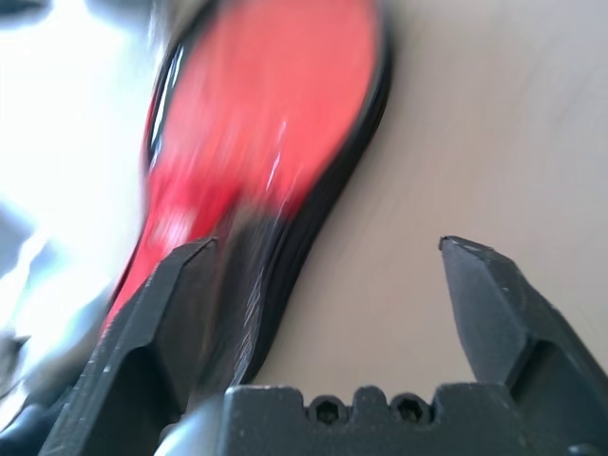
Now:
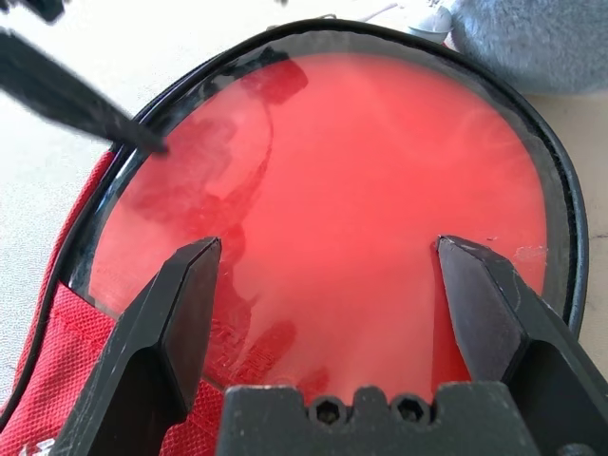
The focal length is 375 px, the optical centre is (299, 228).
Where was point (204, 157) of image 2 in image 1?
[217, 69]
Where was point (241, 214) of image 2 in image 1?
[241, 90]
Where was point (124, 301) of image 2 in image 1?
[197, 155]
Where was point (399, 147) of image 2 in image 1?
[319, 14]
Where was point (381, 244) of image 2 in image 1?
[316, 73]
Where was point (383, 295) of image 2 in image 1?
[320, 99]
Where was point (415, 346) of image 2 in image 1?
[339, 116]
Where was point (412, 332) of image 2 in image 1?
[337, 110]
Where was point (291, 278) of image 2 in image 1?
[272, 110]
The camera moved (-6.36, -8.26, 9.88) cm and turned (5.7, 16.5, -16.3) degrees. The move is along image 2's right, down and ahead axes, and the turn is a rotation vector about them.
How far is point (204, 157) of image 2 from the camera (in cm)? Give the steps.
In image 1: (217, 69)
Lens distortion: small
Without the rotation = (217, 69) rotated by (-5.7, -16.5, 16.3) degrees = (148, 66)
Disparity in y = 66 − 157 = -91 px
Pixels from centre = 66 − 228 = -162 px
Depth = (focal length × move down − pixels from centre × move ahead) ÷ disparity = (375 × (-8.26) − (-162) × 9.88) ÷ (-91) = (-3097.5 − (-1600.56)) ÷ (-91) = -1496.94 ÷ (-91) = 16.4 cm
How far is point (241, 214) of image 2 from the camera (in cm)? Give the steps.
In image 1: (241, 90)
Lens distortion: small
Without the rotation = (241, 90) rotated by (-5.7, -16.5, 16.3) degrees = (167, 96)
Disparity in y = 96 − 214 = -118 px
Pixels from centre = 96 − 228 = -132 px
Depth = (focal length × move down − pixels from centre × move ahead) ÷ disparity = (375 × (-8.26) − (-132) × 9.88) ÷ (-118) = (-3097.5 − (-1304.16)) ÷ (-118) = -1793.34 ÷ (-118) = 15.2 cm
